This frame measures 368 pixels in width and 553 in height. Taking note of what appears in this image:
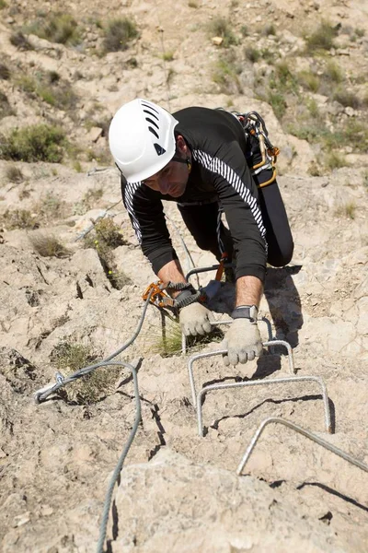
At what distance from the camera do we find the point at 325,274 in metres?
3.93

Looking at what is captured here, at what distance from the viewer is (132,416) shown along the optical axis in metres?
2.58

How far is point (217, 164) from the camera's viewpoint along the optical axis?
123 inches

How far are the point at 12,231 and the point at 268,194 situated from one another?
125 inches

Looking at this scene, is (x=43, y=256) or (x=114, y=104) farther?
(x=114, y=104)

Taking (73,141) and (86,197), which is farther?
(73,141)

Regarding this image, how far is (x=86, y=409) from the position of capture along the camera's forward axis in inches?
105

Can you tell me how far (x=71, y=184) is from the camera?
6434 mm

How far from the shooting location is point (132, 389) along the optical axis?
2922mm

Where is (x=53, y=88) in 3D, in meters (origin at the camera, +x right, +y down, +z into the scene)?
(-2.64, -3.81, 9.87)

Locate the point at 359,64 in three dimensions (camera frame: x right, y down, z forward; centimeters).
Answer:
(365, -442, 1015)

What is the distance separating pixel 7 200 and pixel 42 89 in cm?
436

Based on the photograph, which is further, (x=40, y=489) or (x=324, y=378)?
(x=324, y=378)

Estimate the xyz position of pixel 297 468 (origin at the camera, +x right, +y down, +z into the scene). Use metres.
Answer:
(0.48, 0.82, 2.07)

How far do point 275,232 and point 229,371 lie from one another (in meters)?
1.28

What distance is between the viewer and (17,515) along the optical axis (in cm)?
190

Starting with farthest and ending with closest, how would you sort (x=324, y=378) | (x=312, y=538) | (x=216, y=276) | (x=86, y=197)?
1. (x=86, y=197)
2. (x=216, y=276)
3. (x=324, y=378)
4. (x=312, y=538)

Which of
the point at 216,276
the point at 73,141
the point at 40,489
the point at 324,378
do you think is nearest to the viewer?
the point at 40,489

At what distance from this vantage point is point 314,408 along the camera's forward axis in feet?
7.97

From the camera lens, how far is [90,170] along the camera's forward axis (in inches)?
284

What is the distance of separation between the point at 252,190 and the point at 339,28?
31.8 ft

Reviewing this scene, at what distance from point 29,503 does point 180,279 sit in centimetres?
198

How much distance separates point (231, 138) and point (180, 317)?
1271 mm
